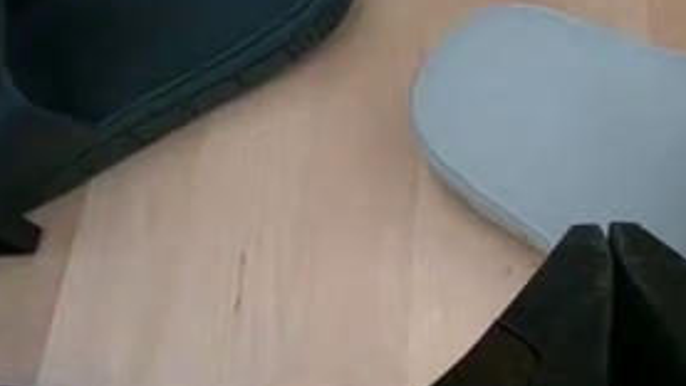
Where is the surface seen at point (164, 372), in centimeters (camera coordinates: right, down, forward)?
(-6.2, 6.5, 31.8)

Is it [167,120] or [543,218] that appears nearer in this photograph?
[543,218]

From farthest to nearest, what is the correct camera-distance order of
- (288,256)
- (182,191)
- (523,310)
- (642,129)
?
1. (182,191)
2. (288,256)
3. (642,129)
4. (523,310)

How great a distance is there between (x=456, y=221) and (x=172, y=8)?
0.504 ft

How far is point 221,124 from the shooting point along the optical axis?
1.172ft

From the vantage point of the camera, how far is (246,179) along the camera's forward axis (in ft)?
1.122

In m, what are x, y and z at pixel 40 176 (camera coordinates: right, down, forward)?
(-0.115, -0.007, 0.345)

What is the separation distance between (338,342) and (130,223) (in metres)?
0.106

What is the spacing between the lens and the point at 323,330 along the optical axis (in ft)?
0.997

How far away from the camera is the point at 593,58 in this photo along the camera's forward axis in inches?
11.16

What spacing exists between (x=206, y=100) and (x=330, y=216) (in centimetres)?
7.4

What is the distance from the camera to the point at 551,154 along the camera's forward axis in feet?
0.906

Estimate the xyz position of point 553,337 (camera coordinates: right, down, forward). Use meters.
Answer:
(0.019, 0.013, 0.071)

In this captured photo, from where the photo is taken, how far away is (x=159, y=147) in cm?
36.2

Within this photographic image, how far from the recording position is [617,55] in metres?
0.281

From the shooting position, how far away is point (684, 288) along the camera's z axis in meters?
0.078

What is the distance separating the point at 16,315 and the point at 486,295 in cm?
18.6

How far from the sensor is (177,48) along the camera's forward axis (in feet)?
1.136

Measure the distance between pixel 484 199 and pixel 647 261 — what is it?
0.193 m

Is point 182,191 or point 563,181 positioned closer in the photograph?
point 563,181

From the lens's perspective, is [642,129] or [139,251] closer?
[642,129]

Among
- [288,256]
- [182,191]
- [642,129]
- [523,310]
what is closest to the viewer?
[523,310]

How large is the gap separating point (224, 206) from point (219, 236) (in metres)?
0.013
